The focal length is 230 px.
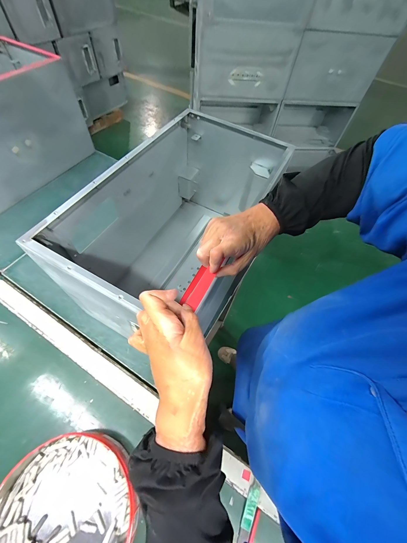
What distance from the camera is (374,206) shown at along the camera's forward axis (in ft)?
0.948

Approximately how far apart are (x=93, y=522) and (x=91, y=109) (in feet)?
8.355

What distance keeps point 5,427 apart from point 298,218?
0.722 meters

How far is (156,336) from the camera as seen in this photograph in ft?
0.802

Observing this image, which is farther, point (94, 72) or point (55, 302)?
point (94, 72)

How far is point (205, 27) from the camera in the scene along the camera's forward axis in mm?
1079

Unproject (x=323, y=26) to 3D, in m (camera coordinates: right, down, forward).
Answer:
(0.615, -1.258, 1.180)

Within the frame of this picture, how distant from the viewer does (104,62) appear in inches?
73.57

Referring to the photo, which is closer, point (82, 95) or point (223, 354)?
point (223, 354)

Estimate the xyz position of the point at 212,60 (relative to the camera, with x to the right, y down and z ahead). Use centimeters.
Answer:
(4.8, -110.5, 120.3)

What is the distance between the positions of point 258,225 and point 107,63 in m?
2.455

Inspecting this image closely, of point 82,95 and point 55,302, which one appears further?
point 82,95

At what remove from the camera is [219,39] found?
1.176 meters

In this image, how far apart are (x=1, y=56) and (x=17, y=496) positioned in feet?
4.147

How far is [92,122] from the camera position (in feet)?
6.671

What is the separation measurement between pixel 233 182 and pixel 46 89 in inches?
26.02

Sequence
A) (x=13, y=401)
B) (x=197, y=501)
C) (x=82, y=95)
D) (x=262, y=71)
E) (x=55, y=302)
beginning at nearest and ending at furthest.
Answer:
(x=197, y=501), (x=13, y=401), (x=55, y=302), (x=262, y=71), (x=82, y=95)

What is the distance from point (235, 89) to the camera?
132.3 centimetres

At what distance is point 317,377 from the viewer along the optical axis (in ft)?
0.773

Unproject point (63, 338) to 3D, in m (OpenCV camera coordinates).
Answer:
(-0.357, 0.171, 0.585)

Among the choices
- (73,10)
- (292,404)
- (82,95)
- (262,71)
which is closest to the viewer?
(292,404)

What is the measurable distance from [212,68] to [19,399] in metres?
1.630

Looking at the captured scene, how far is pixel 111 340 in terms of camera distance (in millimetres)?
592
